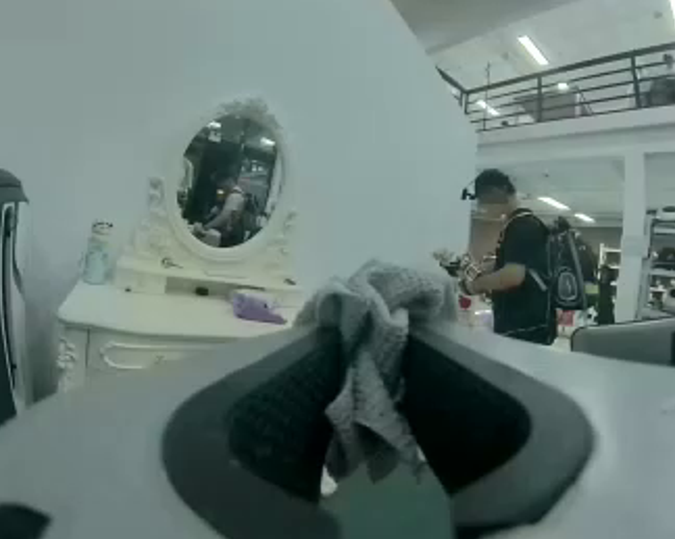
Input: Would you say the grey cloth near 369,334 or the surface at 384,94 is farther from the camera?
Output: surface at 384,94
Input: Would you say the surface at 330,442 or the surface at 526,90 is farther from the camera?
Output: surface at 526,90
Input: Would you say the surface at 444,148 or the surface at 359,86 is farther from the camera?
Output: surface at 444,148
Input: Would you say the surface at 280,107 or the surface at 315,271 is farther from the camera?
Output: surface at 315,271
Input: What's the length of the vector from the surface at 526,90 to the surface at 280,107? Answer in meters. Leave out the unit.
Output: 3.81
